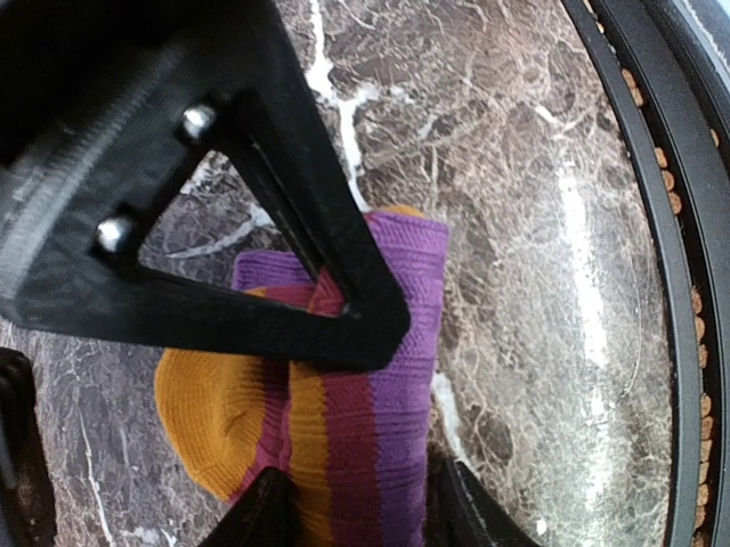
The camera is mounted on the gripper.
[INFO] d_depth(point (326, 272), point (46, 154)): 4.3 cm
[INFO] d_depth(point (331, 23), point (640, 42)): 5.0 cm
[INFO] d_depth(point (96, 386), point (545, 252)): 4.6 cm
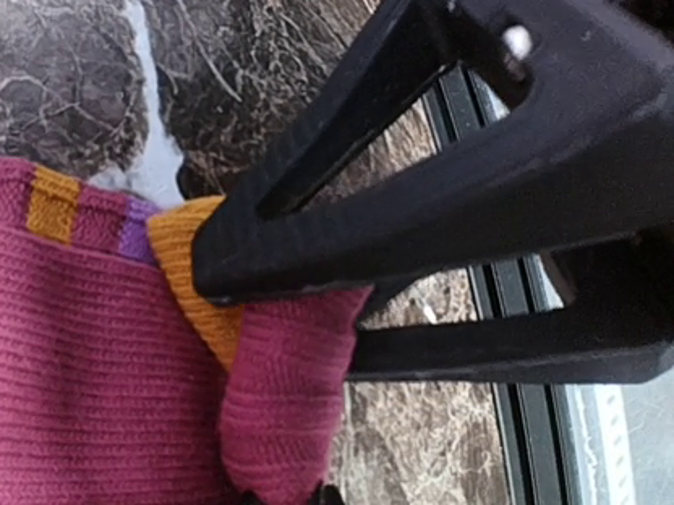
[INFO] d_depth(point (357, 366), point (65, 386)): 2.3 cm
